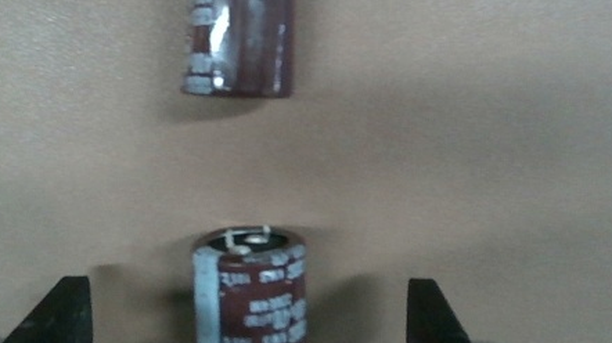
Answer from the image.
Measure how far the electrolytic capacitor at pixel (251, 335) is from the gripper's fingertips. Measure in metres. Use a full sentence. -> From the end effector fingertips to the electrolytic capacitor at pixel (251, 335) it is 0.035 metres.
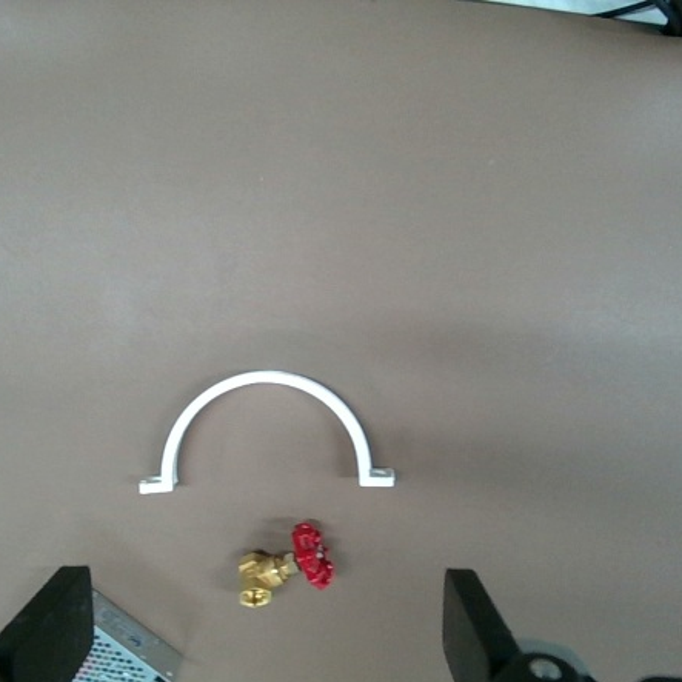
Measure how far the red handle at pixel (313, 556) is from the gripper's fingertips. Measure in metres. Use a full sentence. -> From the end effector fingertips to the red handle at pixel (313, 556) it is 0.298 metres.
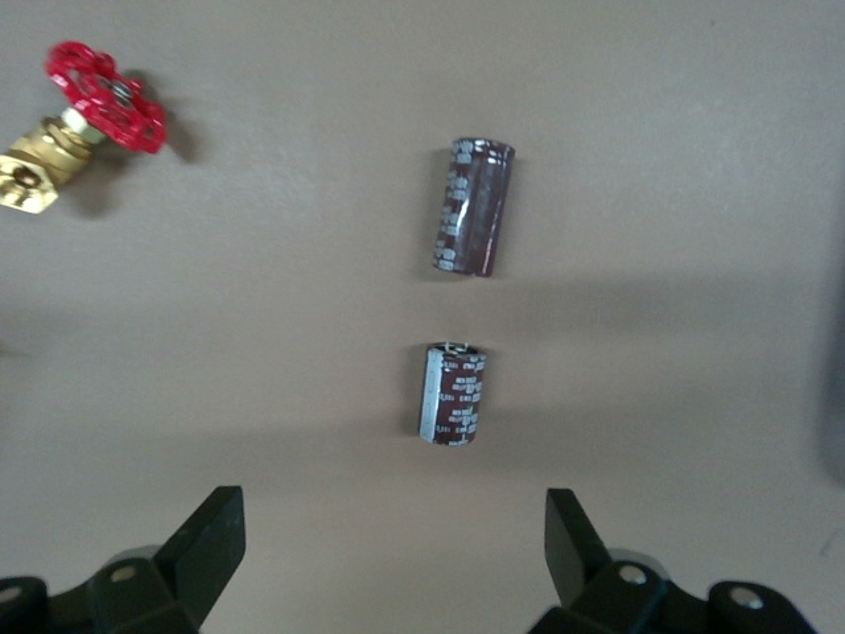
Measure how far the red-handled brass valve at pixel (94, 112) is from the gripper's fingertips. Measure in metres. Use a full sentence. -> From the end effector fingertips to the red-handled brass valve at pixel (94, 112) it is 0.198 metres.
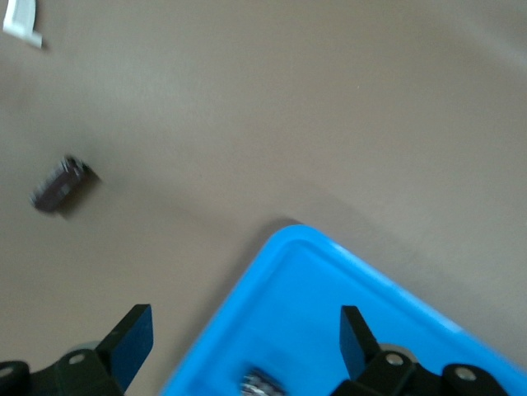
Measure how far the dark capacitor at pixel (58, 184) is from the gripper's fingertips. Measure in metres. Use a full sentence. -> From the end effector fingertips to the dark capacitor at pixel (58, 184) it is 0.273 metres.
